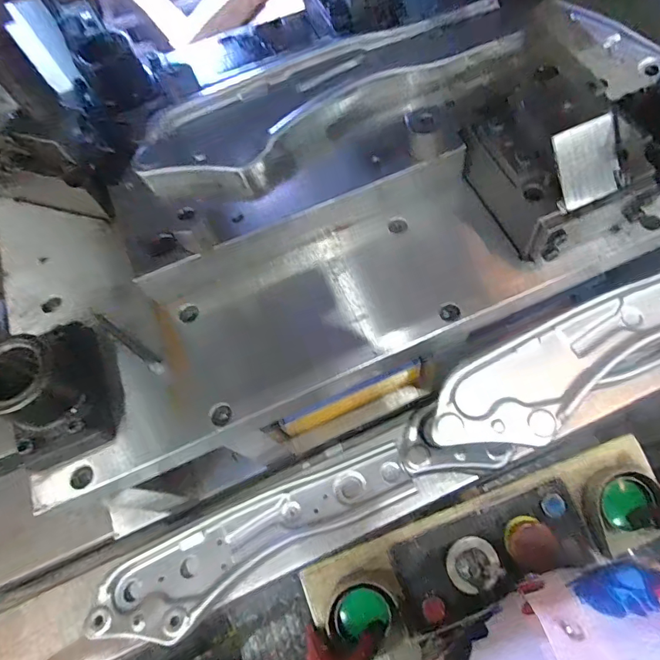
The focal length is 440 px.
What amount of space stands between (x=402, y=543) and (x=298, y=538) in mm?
138

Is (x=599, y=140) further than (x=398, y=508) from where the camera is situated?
No

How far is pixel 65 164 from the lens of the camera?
511mm

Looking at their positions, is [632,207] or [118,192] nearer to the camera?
[632,207]

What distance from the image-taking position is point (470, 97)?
0.487 metres

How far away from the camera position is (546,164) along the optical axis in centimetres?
40.1

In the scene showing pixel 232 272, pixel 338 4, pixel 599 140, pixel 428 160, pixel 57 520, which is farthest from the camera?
pixel 57 520

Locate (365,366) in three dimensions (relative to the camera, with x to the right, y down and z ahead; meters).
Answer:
(0.051, 0.052, 0.601)

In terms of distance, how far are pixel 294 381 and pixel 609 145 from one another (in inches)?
16.93

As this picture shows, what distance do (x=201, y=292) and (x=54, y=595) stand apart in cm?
44.8

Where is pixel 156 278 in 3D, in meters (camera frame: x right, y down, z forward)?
(-0.173, -0.051, 0.474)

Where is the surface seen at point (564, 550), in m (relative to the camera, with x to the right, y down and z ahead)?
(0.317, 0.298, 0.556)

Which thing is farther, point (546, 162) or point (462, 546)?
point (462, 546)

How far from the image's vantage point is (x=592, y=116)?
384mm

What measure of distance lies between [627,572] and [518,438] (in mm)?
202

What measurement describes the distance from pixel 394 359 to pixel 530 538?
0.938 ft

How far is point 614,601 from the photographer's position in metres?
0.240

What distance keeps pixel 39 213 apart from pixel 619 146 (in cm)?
64.0

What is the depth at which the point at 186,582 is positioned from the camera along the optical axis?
1.892 feet

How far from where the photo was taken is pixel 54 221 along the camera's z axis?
0.572m

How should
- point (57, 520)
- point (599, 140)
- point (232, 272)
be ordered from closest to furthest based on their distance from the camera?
point (599, 140), point (232, 272), point (57, 520)

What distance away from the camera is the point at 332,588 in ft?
1.858

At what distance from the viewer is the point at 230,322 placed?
0.530m
